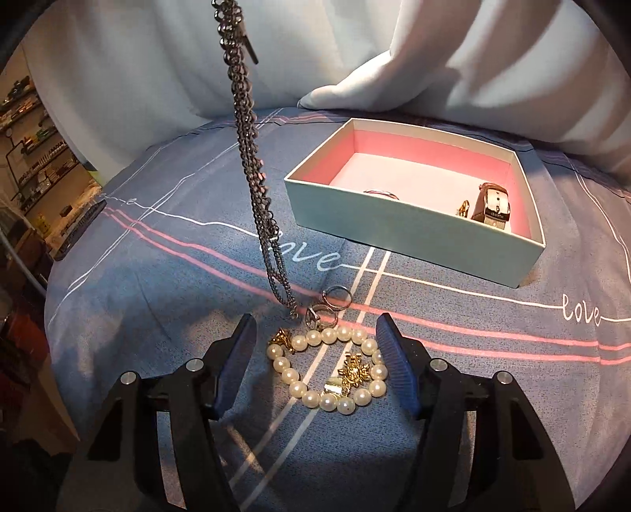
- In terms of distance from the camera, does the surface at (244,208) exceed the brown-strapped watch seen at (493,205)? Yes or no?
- Yes.
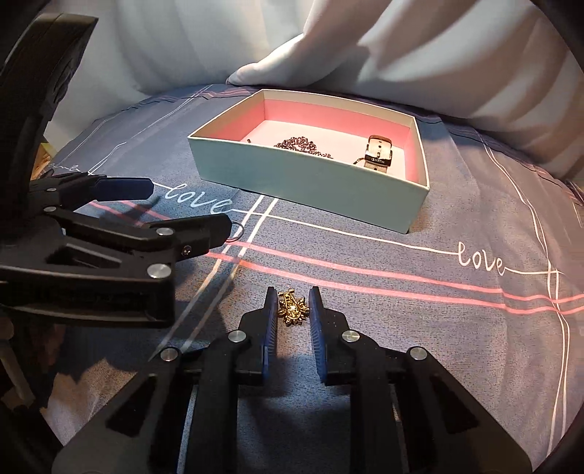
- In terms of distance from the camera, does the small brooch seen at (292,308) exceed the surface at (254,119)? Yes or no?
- No.
